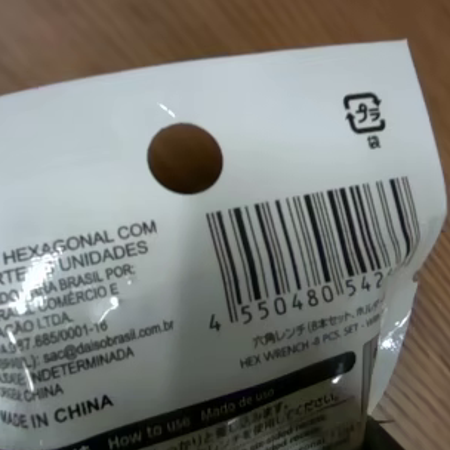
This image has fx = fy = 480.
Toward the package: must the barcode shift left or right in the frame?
Left

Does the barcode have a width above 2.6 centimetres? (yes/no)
No

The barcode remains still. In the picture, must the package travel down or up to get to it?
Up

